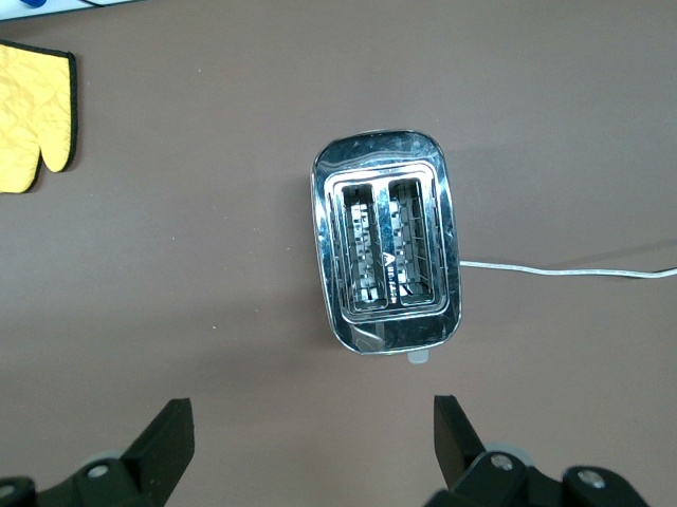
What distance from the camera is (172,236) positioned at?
64.1 cm

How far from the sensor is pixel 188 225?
2.099ft

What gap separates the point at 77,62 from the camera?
2.063ft

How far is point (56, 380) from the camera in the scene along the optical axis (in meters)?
0.66

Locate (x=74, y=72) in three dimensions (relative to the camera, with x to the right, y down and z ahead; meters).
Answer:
(-0.408, -0.280, 0.620)

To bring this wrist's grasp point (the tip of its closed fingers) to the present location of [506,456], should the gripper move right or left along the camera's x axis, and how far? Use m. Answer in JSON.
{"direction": "right", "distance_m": 0.053}

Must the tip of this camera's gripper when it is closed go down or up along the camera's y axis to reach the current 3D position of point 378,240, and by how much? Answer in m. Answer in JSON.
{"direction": "up", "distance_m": 0.076}

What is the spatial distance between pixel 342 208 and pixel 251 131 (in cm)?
26.2

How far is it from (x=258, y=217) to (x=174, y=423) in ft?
1.71

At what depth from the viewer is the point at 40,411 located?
2.177 feet

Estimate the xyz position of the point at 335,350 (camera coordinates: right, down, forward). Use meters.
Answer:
(-0.008, 0.150, 0.646)

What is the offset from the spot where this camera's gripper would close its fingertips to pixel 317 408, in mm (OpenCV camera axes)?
(-26, 185, 489)

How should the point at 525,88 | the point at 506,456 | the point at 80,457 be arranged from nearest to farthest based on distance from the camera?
the point at 506,456, the point at 525,88, the point at 80,457

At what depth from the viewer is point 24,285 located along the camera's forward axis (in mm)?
651

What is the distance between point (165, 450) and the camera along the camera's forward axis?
0.410 ft

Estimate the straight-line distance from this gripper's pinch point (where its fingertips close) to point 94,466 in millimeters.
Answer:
79

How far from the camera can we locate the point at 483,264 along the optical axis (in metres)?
0.63

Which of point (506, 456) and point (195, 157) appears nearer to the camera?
point (506, 456)

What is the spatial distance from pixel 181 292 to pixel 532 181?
22.49 inches

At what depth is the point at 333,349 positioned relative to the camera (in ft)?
2.12

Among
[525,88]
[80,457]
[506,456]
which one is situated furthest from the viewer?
[80,457]

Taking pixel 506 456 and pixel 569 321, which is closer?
pixel 506 456

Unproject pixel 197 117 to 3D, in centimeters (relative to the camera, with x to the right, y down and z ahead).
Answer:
(-22.2, -21.3, 62.9)

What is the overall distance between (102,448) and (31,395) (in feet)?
0.47

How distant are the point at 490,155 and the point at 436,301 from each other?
0.934ft

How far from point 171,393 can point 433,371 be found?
420 mm

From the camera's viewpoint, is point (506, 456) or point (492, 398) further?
point (492, 398)
